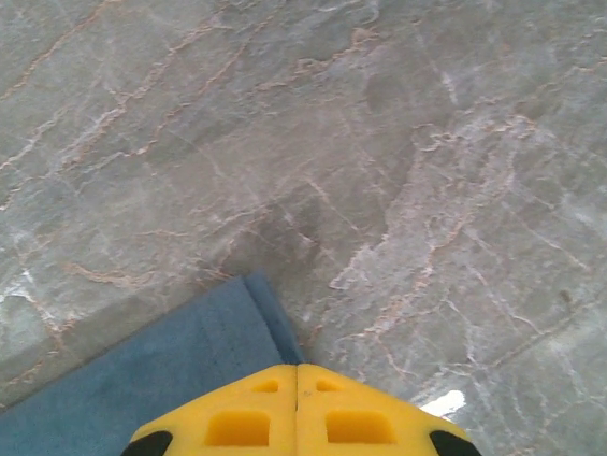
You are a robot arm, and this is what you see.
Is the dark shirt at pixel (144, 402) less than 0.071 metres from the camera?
No.
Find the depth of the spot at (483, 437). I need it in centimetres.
Depth: 15.7 centimetres.
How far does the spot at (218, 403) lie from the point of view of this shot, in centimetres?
Roughly 7.2 centimetres.
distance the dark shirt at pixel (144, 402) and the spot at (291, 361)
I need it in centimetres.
They're about 5.3 centimetres apart.
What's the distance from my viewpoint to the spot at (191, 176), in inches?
Looks like 5.9 inches.
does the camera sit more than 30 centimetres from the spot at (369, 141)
No.
